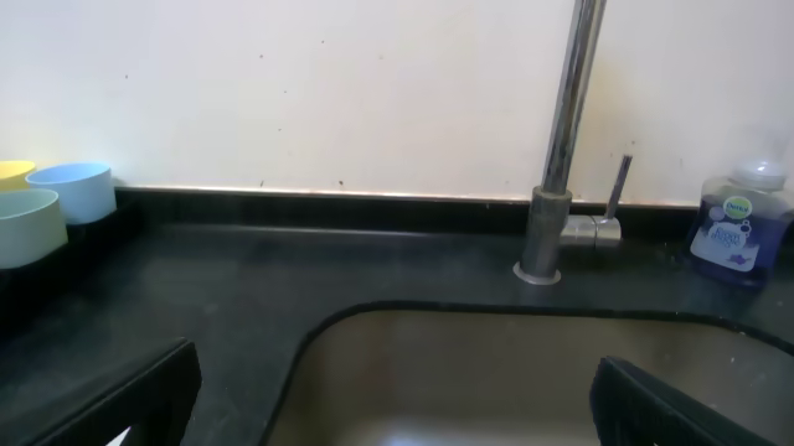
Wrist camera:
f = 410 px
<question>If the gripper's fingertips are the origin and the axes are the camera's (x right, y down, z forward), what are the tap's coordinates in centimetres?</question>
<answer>(15.4, -3.3, 29.3)</answer>
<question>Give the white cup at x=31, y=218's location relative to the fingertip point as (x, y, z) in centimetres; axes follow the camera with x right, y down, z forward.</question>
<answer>(-32.8, -4.2, 26.6)</answer>
